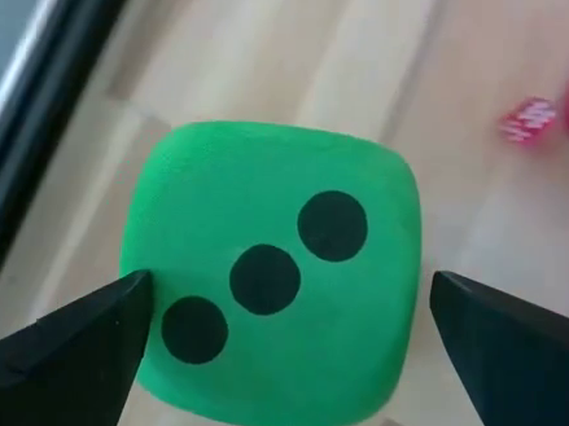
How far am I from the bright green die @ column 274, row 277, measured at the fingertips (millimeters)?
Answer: 7
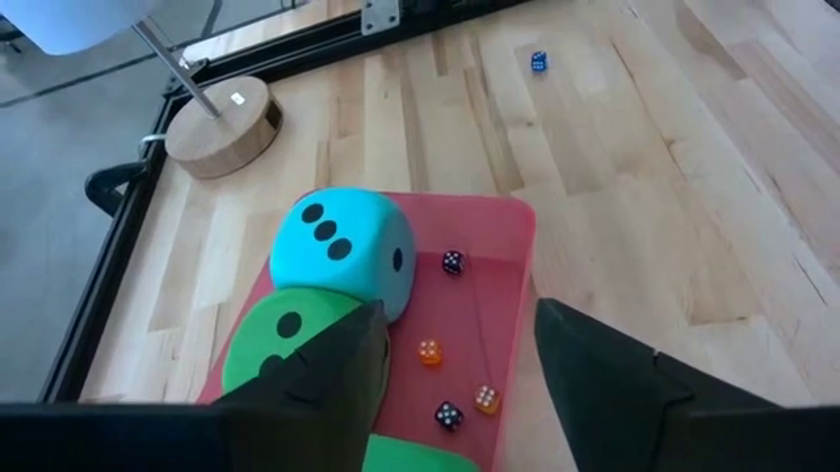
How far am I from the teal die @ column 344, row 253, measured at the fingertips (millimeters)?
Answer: 174
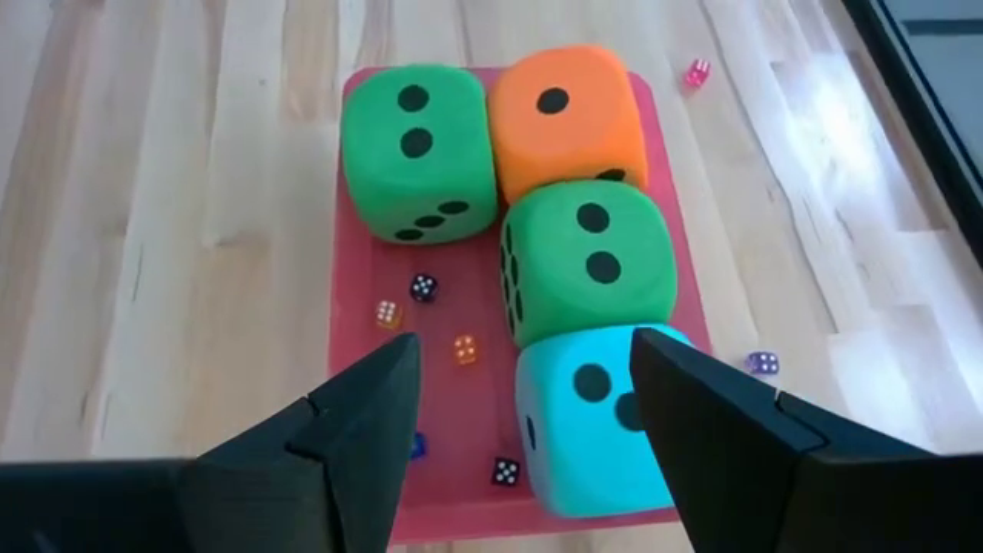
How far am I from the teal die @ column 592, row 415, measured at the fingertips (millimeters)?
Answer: 118
